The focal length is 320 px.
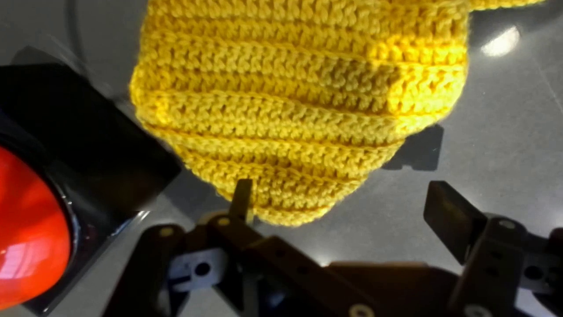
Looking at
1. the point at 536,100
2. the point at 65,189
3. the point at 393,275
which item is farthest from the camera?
the point at 536,100

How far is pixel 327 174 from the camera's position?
0.180m

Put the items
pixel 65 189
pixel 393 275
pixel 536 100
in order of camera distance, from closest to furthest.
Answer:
pixel 393 275 → pixel 65 189 → pixel 536 100

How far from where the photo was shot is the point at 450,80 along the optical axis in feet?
0.506

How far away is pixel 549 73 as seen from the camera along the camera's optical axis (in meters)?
0.188

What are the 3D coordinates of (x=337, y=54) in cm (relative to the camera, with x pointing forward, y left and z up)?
(15.7, -2.7, 5.1)

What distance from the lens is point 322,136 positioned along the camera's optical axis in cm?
17.2

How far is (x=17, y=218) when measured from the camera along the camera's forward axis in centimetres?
14.5

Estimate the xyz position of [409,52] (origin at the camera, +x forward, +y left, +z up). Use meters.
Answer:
(0.154, -0.061, 0.051)

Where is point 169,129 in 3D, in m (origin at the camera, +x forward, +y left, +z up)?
(0.176, 0.062, 0.016)

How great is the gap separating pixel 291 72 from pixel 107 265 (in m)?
0.226

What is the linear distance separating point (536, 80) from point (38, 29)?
0.310m

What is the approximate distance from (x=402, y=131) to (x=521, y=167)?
0.101 metres

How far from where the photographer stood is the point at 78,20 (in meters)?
0.206

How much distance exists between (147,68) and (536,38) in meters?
0.215

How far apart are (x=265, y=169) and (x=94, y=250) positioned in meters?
0.100

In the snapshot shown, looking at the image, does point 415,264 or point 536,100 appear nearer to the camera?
point 415,264

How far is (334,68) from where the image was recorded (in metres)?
0.159

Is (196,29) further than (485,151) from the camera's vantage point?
No

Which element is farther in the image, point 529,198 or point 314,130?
point 529,198

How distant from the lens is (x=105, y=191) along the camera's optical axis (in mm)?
169

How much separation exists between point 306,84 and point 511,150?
142 mm

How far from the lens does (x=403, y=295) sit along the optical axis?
0.276ft
